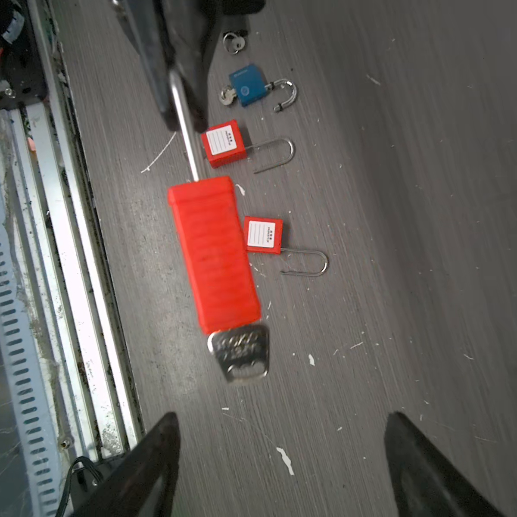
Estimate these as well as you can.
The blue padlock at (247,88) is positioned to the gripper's left.
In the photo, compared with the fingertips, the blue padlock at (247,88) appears higher.
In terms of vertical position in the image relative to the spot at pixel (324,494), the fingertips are further up.
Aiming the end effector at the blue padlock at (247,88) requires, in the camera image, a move up.
